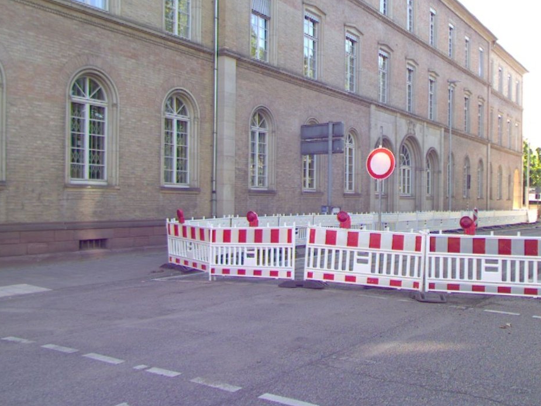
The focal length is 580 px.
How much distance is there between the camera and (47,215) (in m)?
13.9

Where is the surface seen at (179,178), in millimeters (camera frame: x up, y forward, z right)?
(730, 18029, -2740)

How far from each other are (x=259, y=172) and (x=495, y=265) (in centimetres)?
932

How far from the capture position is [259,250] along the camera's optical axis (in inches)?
618

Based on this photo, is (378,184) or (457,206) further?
(457,206)

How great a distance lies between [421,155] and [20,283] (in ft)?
81.7

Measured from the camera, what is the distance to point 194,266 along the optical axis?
43.9 feet

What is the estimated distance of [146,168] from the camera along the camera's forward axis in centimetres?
1628

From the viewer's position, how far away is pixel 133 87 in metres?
15.8

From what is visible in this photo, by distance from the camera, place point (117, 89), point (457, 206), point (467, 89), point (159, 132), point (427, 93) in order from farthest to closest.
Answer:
point (467, 89) → point (427, 93) → point (457, 206) → point (159, 132) → point (117, 89)

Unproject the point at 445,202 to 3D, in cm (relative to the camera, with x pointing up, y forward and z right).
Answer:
(2, 3519, 1095)

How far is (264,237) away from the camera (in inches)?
428

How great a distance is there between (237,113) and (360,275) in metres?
10.3

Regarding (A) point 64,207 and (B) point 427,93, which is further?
(B) point 427,93

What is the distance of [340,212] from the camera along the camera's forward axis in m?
20.4

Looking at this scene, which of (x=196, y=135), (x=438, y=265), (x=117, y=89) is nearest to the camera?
(x=438, y=265)

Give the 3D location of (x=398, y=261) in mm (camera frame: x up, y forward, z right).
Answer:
(-1478, 14810, 3355)

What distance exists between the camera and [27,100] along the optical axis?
13.5 meters

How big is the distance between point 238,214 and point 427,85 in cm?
2134

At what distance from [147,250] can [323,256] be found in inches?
196

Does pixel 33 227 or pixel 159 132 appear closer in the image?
pixel 33 227

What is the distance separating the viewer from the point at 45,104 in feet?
45.5

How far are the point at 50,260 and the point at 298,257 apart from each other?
22.3 feet
